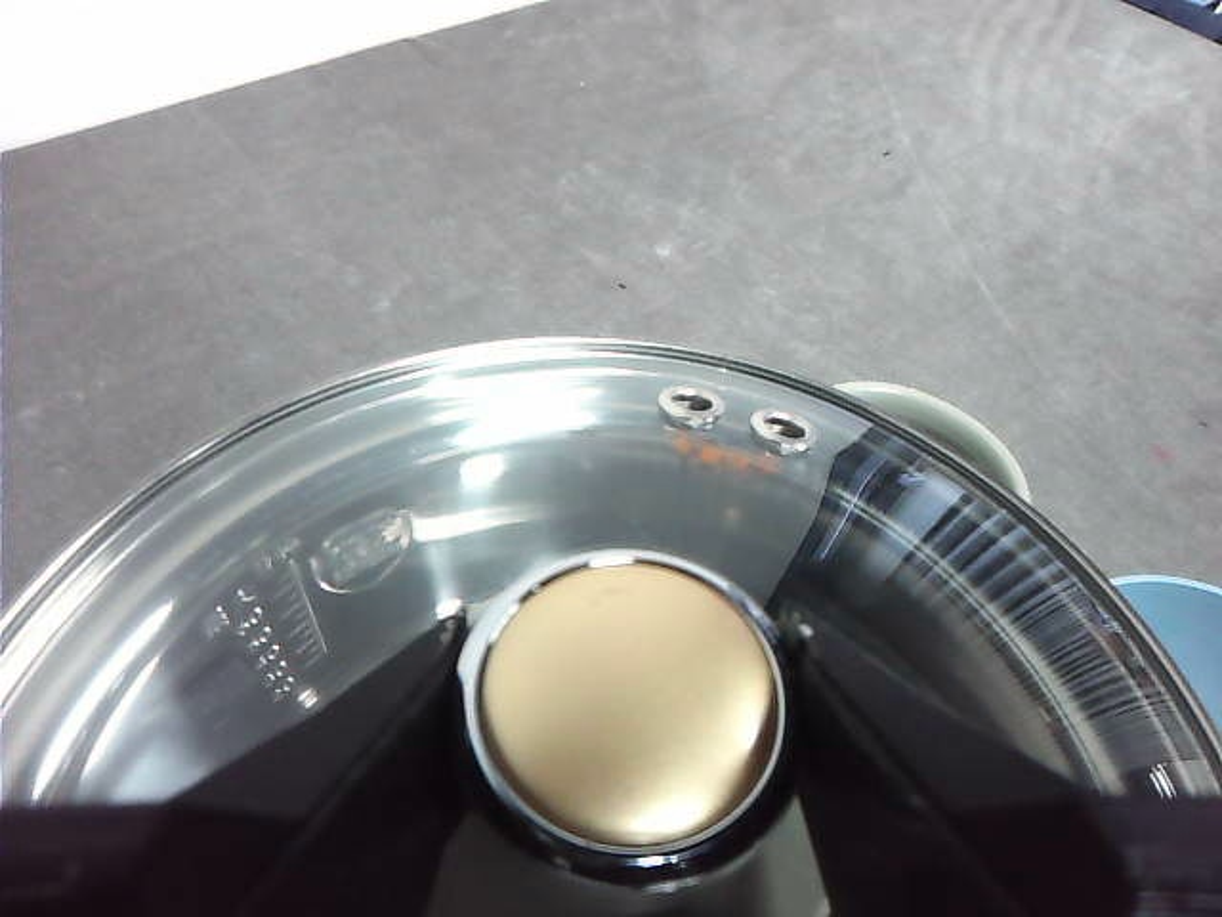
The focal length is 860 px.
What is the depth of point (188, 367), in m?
0.396
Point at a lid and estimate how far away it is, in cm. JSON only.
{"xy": [749, 625], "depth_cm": 10.9}
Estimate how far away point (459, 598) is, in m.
0.178
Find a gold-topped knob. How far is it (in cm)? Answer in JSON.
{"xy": [631, 692], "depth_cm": 10.2}
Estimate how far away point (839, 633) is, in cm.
17.1
